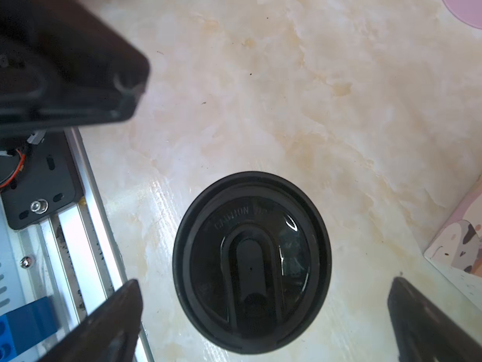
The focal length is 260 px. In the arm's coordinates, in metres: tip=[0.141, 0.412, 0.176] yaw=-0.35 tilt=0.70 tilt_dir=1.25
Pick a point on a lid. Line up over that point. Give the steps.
Lid: at (251, 249)
Going straight down, the gripper lands at: (263, 269)
Gap right in the image ≈ -0.005 m
Gap up in the image ≈ 0.009 m
Image right, in the arm's axes = (cos(yaw), sin(yaw)) = (cos(-0.35), sin(-0.35)) = (0.939, -0.343)
Image up, in the arm's axes = (-sin(yaw), cos(yaw)) = (0.343, 0.939)
Move = gap right · image right + gap up · image up = -0.005 · (0.939, -0.343) + 0.009 · (0.343, 0.939) = (-0.002, 0.010) m
Goal = tip + move = (0.141, 0.412) + (-0.002, 0.010) = (0.139, 0.422) m
Length of the move = √((-0.002)² + 0.010²) = 0.010 m
Lined up to begin with (within 0.02 m)? 0.010 < 0.02, so yes
